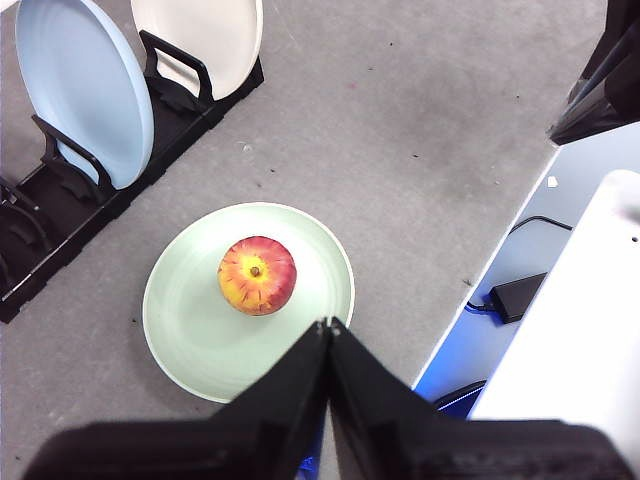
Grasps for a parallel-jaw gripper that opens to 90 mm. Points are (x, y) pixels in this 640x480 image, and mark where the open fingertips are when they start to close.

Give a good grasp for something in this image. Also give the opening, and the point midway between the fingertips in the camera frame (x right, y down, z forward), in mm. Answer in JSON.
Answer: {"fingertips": [[215, 301], [304, 259]], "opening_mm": 90, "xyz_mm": [-63, 37, 425]}

